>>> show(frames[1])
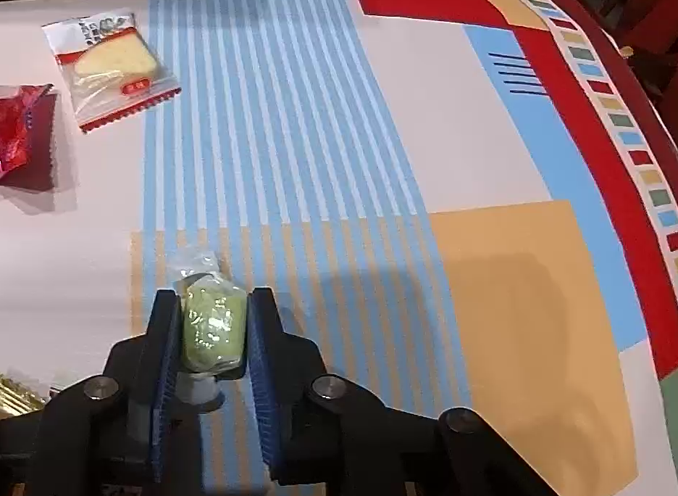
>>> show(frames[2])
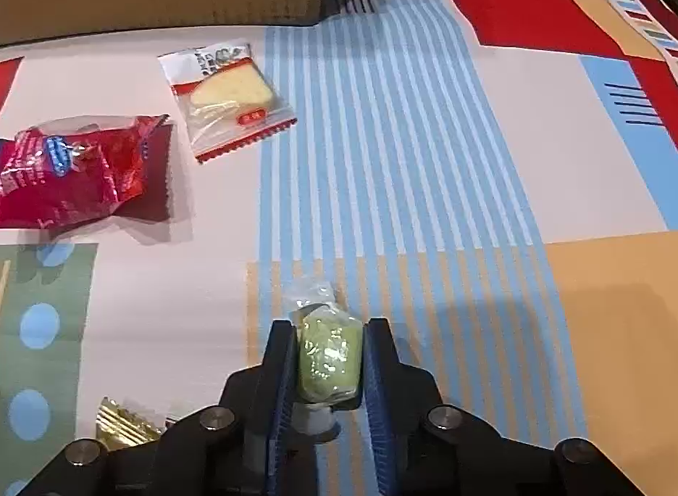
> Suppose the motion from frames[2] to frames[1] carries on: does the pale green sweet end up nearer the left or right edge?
left
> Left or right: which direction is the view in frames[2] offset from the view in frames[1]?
left
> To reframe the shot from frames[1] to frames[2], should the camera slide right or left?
left
